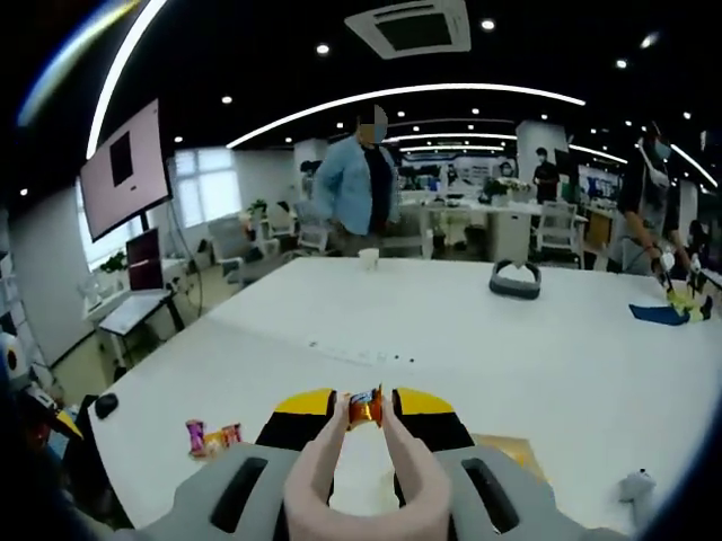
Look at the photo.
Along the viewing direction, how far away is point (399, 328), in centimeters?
55.8 cm or so.

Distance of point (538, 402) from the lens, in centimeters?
It's roughly 28.6 cm from the lens.

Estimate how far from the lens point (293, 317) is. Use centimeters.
Depth: 66.0 cm.

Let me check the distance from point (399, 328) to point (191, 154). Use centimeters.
Around 546.3 cm.

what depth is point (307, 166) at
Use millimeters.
I'd estimate 3999 mm.

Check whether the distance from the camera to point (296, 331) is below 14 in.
no

